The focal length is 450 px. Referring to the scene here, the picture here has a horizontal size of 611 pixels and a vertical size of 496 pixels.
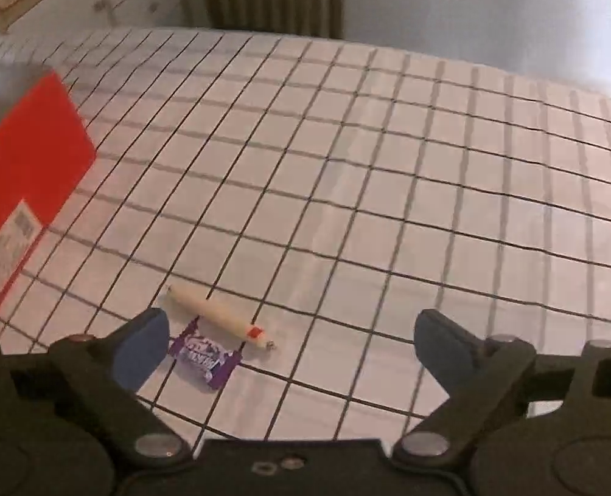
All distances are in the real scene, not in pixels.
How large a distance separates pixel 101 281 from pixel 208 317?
3.79 inches

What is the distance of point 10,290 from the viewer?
1.028 ft

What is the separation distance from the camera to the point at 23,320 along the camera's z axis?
0.976 ft

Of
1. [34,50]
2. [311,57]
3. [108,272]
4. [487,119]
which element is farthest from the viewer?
[34,50]

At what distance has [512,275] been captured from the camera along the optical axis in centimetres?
29.1

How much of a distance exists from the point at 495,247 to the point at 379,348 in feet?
0.373

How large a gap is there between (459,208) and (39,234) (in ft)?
1.121

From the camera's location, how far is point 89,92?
18.08 inches

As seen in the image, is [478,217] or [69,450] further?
[478,217]

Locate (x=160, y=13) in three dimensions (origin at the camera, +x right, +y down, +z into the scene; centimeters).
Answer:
(-37.7, -60.5, 102.1)

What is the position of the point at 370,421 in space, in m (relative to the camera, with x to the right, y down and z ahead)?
(0.038, 0.101, 0.247)

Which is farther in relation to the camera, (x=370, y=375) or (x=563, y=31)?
(x=563, y=31)

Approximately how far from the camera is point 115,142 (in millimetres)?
401

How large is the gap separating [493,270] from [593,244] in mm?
92

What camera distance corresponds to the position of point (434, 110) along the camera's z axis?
39.1cm

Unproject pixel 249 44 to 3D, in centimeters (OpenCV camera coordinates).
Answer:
(-6.4, -23.1, 47.8)

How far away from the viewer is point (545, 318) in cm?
27.0

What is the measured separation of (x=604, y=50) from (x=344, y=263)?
1.030 meters

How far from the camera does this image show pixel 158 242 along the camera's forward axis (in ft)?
1.086

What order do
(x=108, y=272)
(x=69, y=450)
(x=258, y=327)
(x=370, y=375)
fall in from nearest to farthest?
1. (x=69, y=450)
2. (x=370, y=375)
3. (x=258, y=327)
4. (x=108, y=272)

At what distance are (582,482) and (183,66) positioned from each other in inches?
20.12

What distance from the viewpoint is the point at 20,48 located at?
548 mm

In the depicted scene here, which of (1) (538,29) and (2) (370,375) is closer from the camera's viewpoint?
(2) (370,375)
